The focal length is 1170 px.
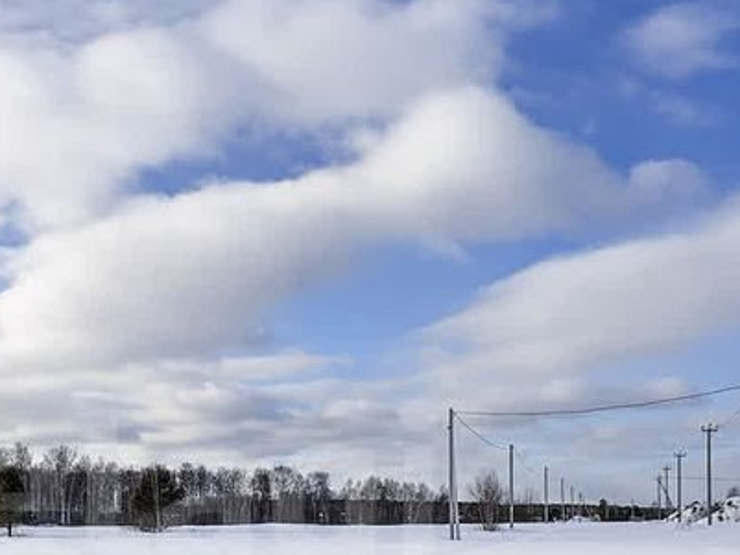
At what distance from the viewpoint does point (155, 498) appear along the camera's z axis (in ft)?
205

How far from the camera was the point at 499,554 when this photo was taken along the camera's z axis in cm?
3232

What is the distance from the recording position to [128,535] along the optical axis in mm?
48258

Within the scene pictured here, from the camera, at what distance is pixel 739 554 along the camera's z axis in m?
34.8

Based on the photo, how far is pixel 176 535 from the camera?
4778 centimetres

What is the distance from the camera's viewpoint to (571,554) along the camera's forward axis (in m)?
33.0
